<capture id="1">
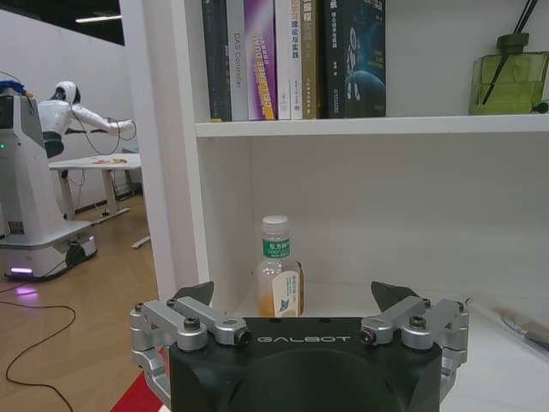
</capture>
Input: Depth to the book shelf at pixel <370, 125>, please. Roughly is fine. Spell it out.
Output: forty centimetres
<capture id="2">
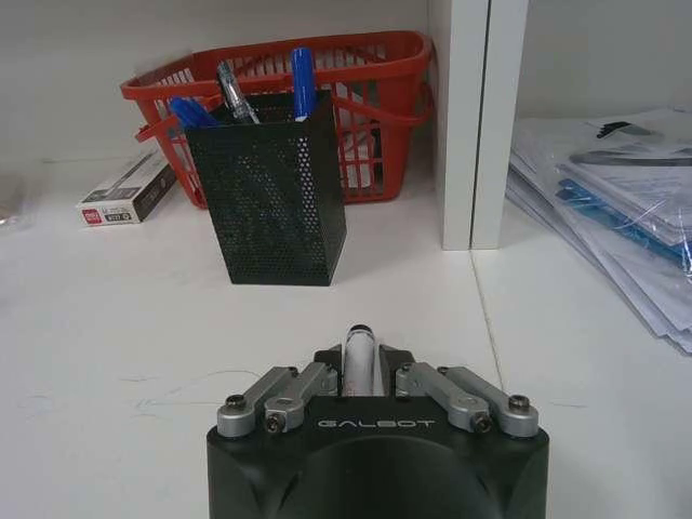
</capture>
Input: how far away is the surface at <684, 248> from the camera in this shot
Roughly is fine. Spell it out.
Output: twenty-three centimetres
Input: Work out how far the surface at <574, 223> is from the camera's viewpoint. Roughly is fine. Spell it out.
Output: twenty-nine centimetres
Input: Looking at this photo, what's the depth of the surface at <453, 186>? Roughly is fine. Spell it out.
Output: twenty-seven centimetres
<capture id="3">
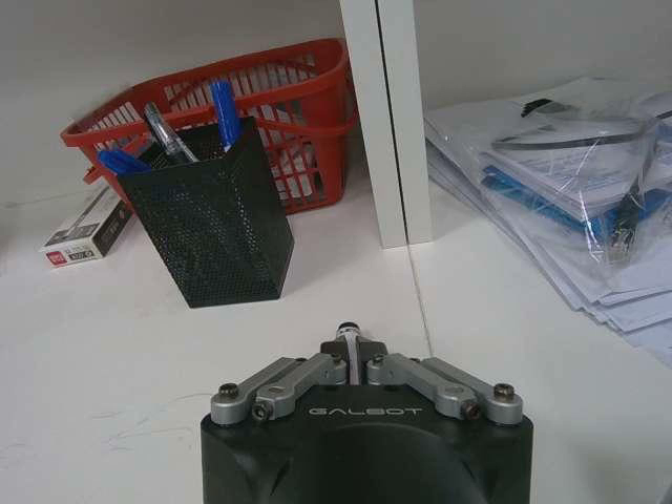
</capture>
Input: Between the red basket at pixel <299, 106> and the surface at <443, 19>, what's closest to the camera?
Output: the red basket at pixel <299, 106>
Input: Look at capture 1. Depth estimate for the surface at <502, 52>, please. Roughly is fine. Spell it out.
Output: fifty-three centimetres
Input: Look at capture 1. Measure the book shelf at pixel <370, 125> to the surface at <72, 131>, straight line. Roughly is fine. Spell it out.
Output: three hundred thirty-seven centimetres
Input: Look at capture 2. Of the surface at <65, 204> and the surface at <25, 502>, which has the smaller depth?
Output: the surface at <25, 502>
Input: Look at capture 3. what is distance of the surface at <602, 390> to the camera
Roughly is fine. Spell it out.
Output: nineteen centimetres
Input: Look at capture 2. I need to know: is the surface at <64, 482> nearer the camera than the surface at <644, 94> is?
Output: yes
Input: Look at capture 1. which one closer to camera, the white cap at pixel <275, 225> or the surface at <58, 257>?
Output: the white cap at pixel <275, 225>
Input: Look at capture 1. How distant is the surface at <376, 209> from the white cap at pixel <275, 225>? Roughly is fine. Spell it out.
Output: twenty-six centimetres
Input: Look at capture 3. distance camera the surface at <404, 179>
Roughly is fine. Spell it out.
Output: twenty-seven centimetres
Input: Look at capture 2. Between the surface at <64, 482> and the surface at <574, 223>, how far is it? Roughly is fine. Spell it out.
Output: thirty-two centimetres
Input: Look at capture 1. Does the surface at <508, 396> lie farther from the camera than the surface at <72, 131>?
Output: no
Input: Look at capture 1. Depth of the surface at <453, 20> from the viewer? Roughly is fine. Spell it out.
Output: fifty-five centimetres
